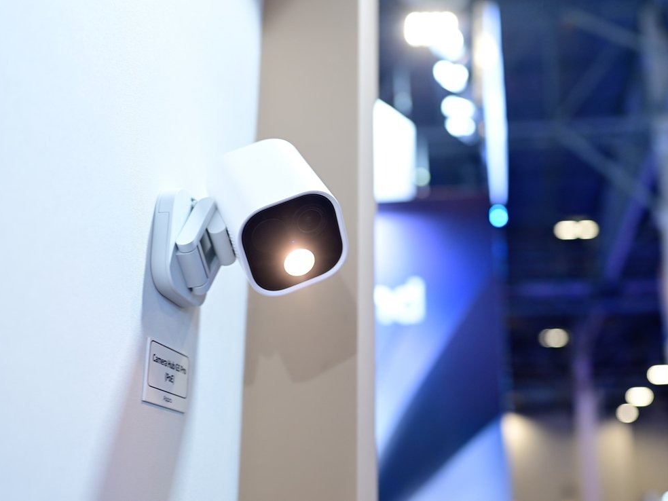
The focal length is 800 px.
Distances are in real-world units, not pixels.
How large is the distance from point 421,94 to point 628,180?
232cm

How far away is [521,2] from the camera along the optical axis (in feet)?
22.6

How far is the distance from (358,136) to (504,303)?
39.2 ft

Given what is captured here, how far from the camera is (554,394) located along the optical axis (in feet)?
61.8

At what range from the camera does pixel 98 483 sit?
1.03 meters

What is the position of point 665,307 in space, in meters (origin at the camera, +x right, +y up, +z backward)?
(3.99, -0.69, -9.37)

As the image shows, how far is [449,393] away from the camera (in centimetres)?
374

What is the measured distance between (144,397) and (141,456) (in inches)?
3.3

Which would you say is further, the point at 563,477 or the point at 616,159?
the point at 563,477

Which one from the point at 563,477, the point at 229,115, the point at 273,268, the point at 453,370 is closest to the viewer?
the point at 273,268

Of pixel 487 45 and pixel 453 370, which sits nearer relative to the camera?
pixel 453 370

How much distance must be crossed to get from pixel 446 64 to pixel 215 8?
4278mm

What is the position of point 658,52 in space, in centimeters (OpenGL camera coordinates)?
(284, 174, -684)

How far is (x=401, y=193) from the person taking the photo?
4.76 meters

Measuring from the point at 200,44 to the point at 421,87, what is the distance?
6.99 metres

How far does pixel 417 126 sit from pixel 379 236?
16.0 ft

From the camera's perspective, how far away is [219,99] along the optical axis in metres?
1.56

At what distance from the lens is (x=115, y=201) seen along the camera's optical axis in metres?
1.12

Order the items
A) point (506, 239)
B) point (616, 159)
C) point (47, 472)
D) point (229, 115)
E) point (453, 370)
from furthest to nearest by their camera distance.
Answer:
point (506, 239), point (616, 159), point (453, 370), point (229, 115), point (47, 472)

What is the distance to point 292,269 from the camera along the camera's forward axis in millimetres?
1237

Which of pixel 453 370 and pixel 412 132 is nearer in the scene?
pixel 453 370

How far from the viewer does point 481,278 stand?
390 centimetres

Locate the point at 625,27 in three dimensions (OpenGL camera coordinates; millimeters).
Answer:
(2840, 2174, -7618)
